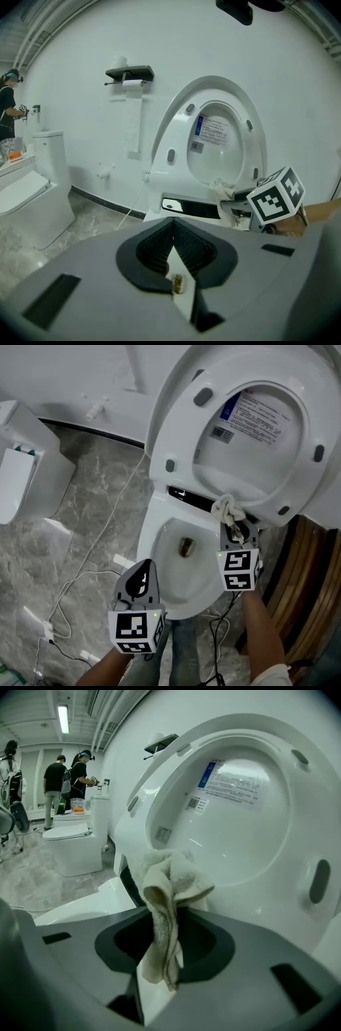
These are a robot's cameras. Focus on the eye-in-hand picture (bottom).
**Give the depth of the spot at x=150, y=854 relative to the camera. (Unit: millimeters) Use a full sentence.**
From where the picture was taken, the spot at x=150, y=854 is about 102 mm away.

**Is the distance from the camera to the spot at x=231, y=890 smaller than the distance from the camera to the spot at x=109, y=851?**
yes

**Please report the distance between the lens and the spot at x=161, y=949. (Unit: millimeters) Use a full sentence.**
The camera sees the spot at x=161, y=949 at a depth of 89 mm.

